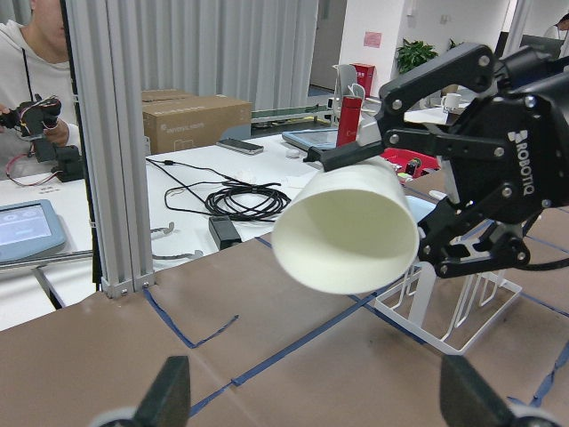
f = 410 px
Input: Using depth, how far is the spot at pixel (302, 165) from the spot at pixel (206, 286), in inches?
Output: I'd say 31.6 inches.
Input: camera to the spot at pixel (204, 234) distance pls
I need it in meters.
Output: Roughly 0.896 meters.
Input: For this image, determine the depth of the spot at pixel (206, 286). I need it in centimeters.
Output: About 61.3 centimeters from the camera.
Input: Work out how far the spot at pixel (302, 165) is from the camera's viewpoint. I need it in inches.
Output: Somewhere near 53.1 inches.
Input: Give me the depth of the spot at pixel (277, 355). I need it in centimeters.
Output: About 50.5 centimeters from the camera.
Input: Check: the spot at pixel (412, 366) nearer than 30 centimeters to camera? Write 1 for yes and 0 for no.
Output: 0
